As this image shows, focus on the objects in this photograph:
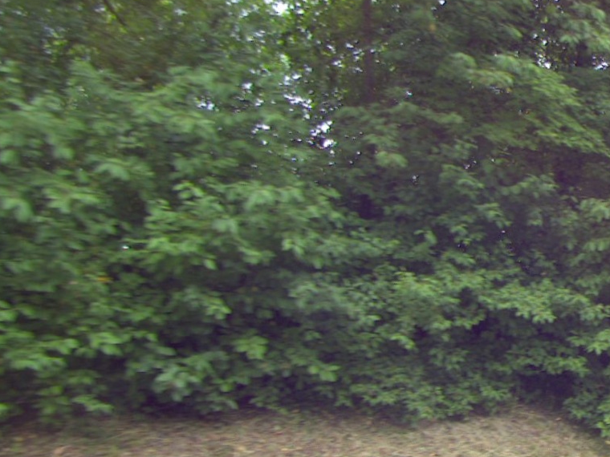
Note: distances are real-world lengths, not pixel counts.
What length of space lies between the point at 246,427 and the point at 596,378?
386 centimetres

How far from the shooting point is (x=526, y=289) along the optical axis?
774 centimetres

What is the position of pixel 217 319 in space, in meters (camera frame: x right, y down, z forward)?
(-0.73, 0.76, 7.03)

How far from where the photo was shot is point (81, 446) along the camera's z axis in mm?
6346

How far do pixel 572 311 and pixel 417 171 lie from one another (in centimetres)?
230

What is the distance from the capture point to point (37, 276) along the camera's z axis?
613 centimetres

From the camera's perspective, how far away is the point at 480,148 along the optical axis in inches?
344

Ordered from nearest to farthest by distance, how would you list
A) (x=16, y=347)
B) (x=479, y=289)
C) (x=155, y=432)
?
(x=16, y=347), (x=155, y=432), (x=479, y=289)

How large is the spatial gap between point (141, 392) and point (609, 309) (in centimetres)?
540

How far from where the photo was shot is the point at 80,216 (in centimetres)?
635

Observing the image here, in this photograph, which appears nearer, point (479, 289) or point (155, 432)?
point (155, 432)

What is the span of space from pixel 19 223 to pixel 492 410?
4.53 m

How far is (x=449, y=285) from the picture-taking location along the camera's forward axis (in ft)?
24.2

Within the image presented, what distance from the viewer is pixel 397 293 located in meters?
7.44

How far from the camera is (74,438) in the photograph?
6.43 metres

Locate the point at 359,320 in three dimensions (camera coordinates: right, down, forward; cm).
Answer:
(49, 79, 719)

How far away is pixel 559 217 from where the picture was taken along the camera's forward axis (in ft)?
25.4

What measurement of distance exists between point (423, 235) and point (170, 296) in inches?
93.2

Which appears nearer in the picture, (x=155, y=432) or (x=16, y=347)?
(x=16, y=347)

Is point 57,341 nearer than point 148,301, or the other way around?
point 57,341

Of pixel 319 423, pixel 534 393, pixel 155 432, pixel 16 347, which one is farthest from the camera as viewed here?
pixel 534 393

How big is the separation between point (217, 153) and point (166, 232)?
838mm

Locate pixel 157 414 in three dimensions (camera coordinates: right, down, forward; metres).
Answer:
(-1.20, 1.49, 6.84)
